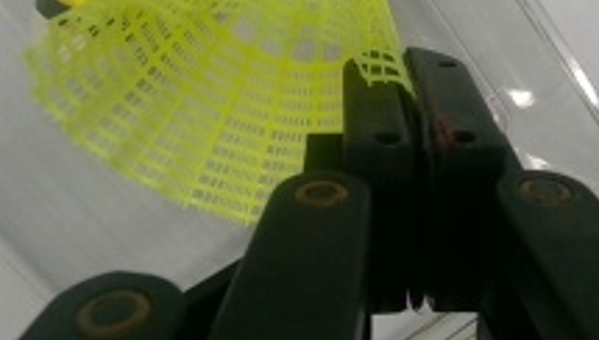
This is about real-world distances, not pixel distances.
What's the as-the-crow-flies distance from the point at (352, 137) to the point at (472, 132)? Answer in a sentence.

In the real scene, the point at (352, 137) and the point at (472, 132) are separated by 18 millimeters, point to point.

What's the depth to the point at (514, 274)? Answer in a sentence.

From the lens, the point at (514, 274) is about 72 millimeters away.

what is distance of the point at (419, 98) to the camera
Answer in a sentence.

The camera is separated from the point at (419, 98) by 102 millimeters.

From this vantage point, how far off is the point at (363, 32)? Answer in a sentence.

The point at (363, 32) sits 110 millimeters from the camera.

